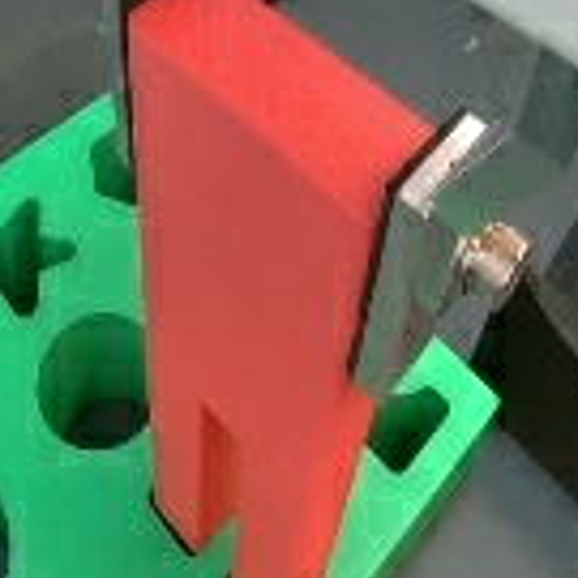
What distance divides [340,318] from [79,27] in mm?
354

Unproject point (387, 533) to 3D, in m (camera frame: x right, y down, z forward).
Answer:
(0.036, 0.068, 0.249)

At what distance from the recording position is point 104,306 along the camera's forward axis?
285 millimetres

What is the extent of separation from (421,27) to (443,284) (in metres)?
0.45

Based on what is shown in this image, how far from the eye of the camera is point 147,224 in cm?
15.9

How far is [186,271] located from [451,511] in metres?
0.20

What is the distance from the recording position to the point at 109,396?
0.32 meters

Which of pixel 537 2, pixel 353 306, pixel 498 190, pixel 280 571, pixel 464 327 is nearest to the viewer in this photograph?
pixel 537 2

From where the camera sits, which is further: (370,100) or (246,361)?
(246,361)

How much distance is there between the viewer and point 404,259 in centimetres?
11.2

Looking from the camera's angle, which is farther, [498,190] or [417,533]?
[417,533]

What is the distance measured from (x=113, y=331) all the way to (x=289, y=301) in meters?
0.17

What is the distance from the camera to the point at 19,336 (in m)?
0.27

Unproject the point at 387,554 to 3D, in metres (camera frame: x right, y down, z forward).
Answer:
(0.036, 0.073, 0.245)

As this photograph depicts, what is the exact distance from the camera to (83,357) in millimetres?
295

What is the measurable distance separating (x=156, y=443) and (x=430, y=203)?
13.3 centimetres

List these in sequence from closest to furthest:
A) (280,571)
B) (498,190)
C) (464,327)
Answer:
(498,190)
(280,571)
(464,327)

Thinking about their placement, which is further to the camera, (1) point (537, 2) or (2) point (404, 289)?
(2) point (404, 289)

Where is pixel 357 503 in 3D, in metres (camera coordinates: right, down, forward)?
(0.026, 0.061, 0.254)

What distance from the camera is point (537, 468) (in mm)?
329

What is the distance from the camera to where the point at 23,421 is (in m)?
0.25

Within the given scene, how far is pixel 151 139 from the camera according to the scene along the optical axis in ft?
0.47
